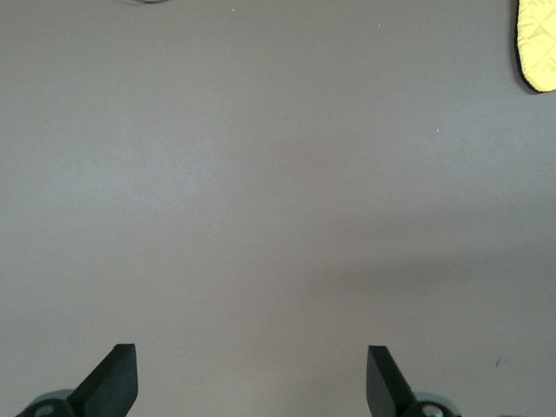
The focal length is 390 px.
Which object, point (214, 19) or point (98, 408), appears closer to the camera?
point (98, 408)

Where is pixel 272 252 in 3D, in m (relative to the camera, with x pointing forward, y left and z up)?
(0.595, 0.009, -0.067)

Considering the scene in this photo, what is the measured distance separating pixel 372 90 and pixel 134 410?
619 millimetres

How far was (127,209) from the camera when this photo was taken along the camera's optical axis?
1.934 ft

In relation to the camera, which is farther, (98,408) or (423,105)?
(423,105)

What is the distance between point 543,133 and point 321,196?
35.3 centimetres

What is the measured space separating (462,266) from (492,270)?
4.7cm

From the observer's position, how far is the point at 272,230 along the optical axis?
59.4 centimetres

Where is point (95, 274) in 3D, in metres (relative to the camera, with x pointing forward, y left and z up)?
(0.593, 0.281, -0.102)

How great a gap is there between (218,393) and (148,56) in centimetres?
52.6

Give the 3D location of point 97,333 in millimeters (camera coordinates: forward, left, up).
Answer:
(596, 282, -195)

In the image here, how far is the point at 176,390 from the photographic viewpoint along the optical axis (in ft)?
1.975

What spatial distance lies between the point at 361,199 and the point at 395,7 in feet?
0.951

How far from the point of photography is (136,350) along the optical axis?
598 millimetres

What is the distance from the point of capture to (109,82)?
58.3cm

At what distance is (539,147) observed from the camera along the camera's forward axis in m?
0.598

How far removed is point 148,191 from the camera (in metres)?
0.589

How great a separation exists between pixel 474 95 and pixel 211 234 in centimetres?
45.2

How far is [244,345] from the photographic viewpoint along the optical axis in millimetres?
601

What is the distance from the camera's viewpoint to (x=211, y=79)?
586 mm

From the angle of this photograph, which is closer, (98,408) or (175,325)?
(98,408)
